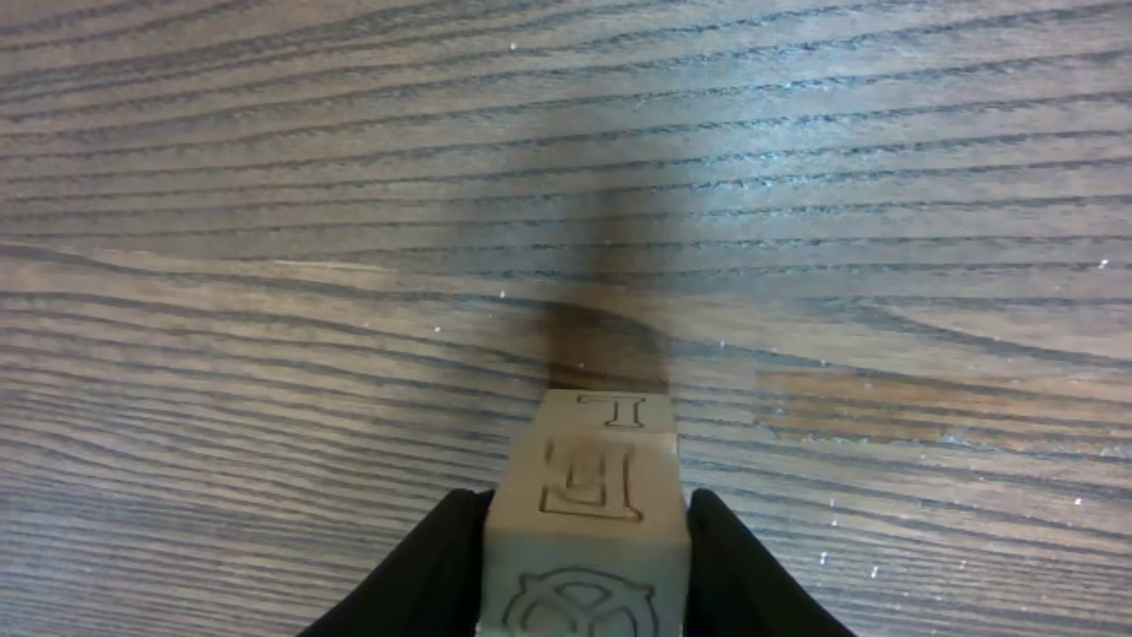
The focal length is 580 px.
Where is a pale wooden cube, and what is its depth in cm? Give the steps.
Location: (588, 545)
Endpoints: (485, 532), (687, 532)
Size in the image = 687 − 485 = 202 px
Physical size ≈ 2.8 cm
Distance = focal length × physical size / size in the image = 580 × 2.8 / 202 = 8.0 cm
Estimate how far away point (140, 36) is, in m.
0.144
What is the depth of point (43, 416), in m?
0.165
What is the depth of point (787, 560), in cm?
14.6
